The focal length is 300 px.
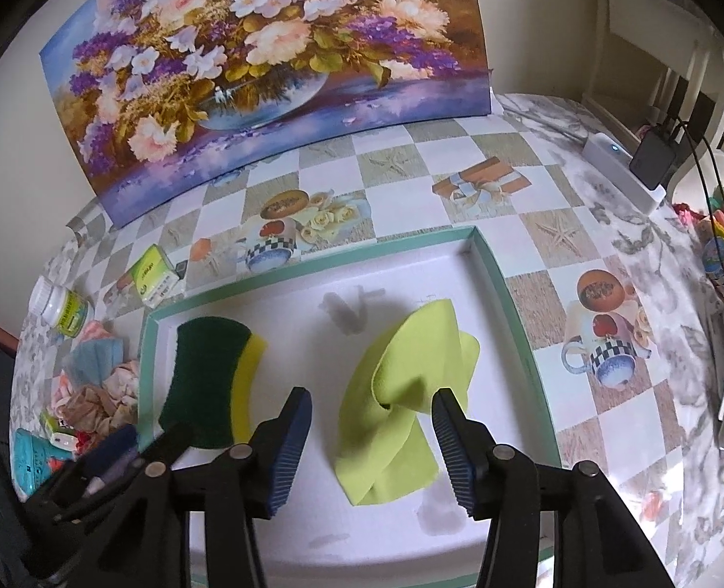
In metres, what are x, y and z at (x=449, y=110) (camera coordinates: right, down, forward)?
(0.109, -0.235, 0.318)

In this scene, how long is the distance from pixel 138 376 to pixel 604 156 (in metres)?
0.547

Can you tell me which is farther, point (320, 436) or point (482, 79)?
point (482, 79)

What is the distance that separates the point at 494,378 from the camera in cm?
18.2

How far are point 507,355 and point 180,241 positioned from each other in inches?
14.05

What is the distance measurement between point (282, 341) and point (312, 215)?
0.126 meters

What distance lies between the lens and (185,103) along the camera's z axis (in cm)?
27.3

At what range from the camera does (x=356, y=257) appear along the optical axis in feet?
0.733

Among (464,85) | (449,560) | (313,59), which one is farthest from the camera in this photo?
(464,85)

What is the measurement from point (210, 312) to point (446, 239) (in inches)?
8.05

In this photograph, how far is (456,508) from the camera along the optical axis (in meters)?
0.147

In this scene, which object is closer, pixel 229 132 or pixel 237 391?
pixel 237 391

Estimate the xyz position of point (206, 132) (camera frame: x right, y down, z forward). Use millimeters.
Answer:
(-199, -210, 308)

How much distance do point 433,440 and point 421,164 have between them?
25.6 centimetres

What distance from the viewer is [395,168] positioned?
0.291m

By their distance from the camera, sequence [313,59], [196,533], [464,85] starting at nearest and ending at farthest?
[196,533]
[313,59]
[464,85]

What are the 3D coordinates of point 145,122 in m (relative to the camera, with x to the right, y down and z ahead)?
(-0.288, -0.234, 0.274)

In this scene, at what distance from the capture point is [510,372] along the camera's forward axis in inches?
7.01

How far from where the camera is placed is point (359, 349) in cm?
20.8

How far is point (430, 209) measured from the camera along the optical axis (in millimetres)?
258

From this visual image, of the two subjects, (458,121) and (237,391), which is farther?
(458,121)

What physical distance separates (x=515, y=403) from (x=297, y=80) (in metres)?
0.385

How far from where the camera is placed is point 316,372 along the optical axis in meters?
0.207
